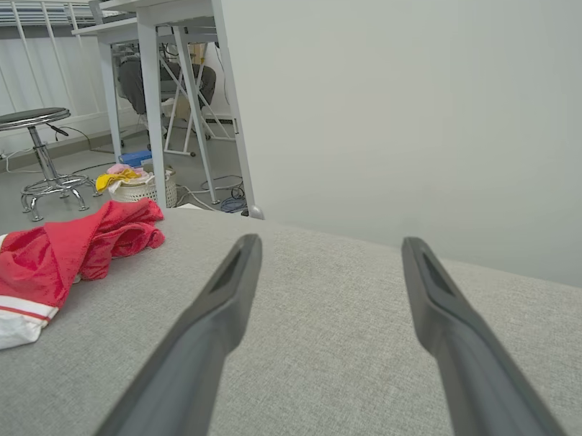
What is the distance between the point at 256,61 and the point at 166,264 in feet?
1.530

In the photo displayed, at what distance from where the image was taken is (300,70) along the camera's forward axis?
25.47 inches

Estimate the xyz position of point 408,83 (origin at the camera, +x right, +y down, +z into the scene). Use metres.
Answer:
(0.185, -0.212, 0.536)

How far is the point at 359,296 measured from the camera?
1.074ft

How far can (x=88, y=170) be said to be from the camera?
8.062ft

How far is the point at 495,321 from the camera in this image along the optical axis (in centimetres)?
27.6

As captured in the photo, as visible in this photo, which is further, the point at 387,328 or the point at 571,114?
the point at 571,114

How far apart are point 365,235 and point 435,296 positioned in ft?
2.093

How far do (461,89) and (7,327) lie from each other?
1.970 feet

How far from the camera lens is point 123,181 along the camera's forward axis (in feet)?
4.907

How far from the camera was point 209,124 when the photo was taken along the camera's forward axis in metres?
3.113

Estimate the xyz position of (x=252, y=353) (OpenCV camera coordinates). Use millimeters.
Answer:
(-29, 105, 277)

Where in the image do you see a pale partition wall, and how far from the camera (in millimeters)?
[506, 98], 463 millimeters

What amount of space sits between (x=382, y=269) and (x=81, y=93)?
11.065 ft

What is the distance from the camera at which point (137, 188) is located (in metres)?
1.508

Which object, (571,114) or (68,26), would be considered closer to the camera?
(571,114)

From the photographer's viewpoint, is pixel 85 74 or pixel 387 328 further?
pixel 85 74

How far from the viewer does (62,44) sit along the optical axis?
2801 mm

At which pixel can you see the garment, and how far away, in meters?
(32, 271), 0.363 meters
